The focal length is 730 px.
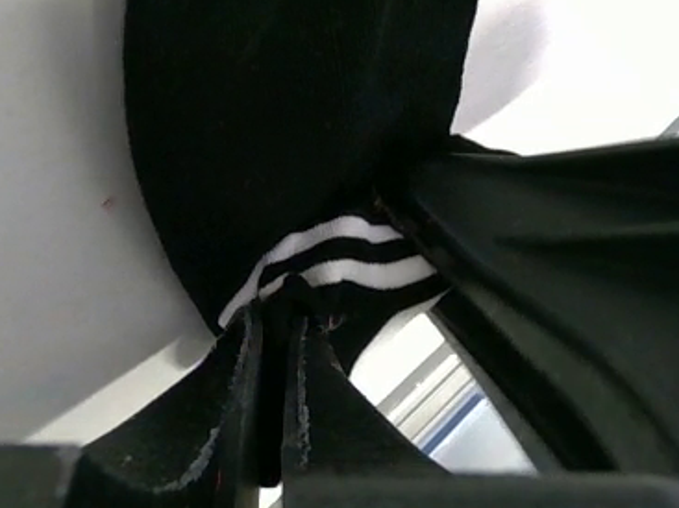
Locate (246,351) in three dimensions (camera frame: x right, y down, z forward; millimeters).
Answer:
(-15, 15, 114)

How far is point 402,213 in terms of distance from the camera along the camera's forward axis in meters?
0.15

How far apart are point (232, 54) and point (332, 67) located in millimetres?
23

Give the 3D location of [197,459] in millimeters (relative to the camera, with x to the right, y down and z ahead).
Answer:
(-15, 21, 74)

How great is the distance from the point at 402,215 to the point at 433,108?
0.081 feet

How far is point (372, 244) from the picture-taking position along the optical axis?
0.495 ft

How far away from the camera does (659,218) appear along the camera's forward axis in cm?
14.0

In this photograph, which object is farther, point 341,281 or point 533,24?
point 533,24

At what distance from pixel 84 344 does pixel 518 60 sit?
132mm

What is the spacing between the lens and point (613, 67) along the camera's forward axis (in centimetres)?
25.1

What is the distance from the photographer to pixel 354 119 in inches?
5.45

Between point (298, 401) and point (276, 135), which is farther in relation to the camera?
point (276, 135)

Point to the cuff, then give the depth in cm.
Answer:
(333,257), 14.6 cm

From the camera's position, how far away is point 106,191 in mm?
109

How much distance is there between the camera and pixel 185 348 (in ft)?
0.49

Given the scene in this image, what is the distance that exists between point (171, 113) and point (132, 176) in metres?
0.01

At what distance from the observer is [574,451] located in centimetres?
12.9

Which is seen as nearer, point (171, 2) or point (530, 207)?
point (171, 2)
